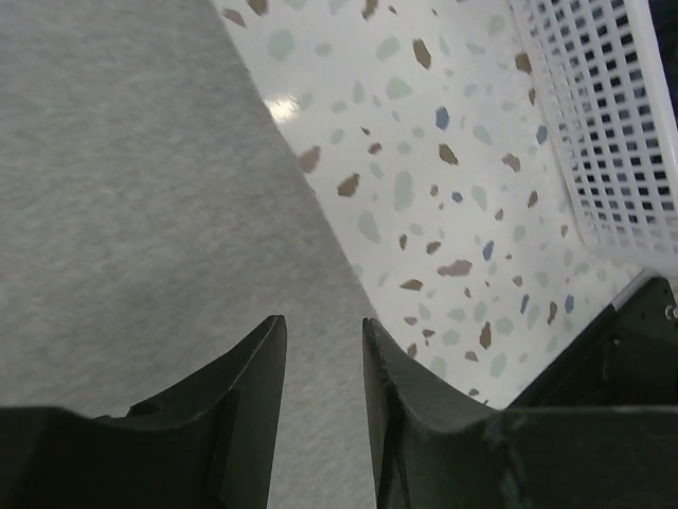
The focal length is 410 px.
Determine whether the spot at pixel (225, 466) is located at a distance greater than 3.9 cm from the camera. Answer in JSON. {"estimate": true}
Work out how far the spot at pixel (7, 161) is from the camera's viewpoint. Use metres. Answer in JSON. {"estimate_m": 0.191}
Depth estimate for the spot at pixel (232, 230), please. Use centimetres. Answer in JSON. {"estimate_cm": 23.5}
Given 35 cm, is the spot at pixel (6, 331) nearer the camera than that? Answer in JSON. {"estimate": true}
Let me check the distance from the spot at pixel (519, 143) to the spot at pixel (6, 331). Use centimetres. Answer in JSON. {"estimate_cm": 34.9}
